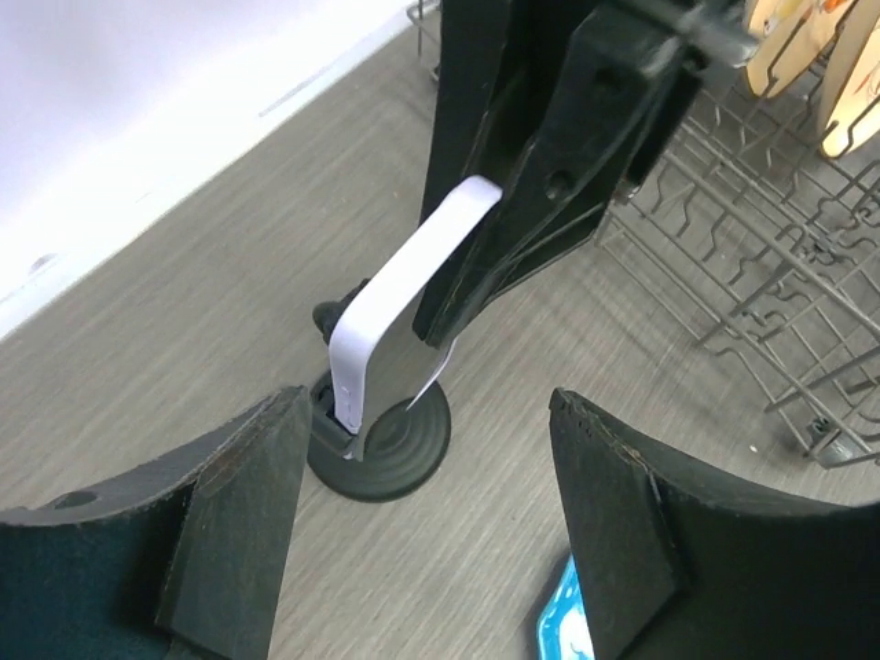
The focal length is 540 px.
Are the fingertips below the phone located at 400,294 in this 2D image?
yes
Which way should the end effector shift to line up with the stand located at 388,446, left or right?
left
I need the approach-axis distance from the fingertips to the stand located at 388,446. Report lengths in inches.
4in
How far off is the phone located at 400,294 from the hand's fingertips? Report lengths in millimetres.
30mm
